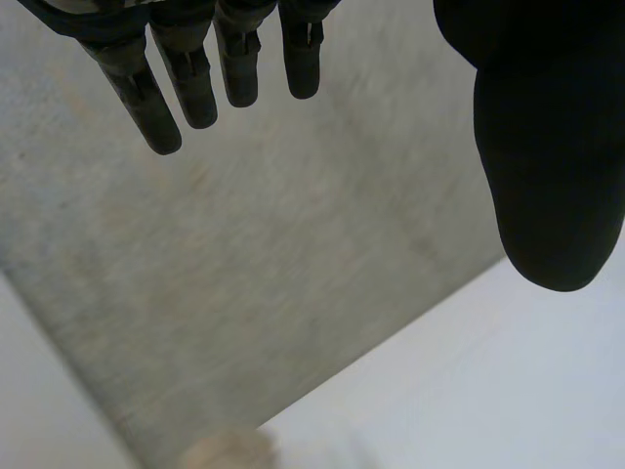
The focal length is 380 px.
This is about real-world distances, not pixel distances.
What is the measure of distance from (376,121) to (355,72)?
0.092 m

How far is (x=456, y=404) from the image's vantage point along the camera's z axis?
1.412 ft

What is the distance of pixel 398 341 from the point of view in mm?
652

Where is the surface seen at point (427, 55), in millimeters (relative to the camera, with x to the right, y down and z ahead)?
(207, -333, 693)

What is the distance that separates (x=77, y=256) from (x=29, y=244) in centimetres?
6.9

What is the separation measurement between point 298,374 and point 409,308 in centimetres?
23.0

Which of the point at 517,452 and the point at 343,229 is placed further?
the point at 343,229

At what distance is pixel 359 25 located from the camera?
2.193 feet

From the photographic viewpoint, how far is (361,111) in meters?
0.672

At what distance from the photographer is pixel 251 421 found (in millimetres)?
643

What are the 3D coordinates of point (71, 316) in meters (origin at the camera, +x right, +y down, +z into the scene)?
(-0.373, 0.121, 0.587)

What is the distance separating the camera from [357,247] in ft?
2.212

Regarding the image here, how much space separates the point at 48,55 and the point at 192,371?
538mm

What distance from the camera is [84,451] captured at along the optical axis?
51.0 centimetres

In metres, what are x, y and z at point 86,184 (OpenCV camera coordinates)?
(-0.351, -0.083, 0.588)

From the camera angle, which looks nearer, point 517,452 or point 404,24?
point 517,452

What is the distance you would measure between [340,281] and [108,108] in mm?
465

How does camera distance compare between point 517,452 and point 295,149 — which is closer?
point 517,452

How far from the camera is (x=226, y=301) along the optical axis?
0.631m

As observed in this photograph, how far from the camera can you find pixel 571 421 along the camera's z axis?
0.332 metres

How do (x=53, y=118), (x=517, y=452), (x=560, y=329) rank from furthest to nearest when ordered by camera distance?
(x=53, y=118) > (x=560, y=329) > (x=517, y=452)

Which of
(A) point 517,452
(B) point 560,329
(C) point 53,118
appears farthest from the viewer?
(C) point 53,118

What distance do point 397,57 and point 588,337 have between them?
53.1cm
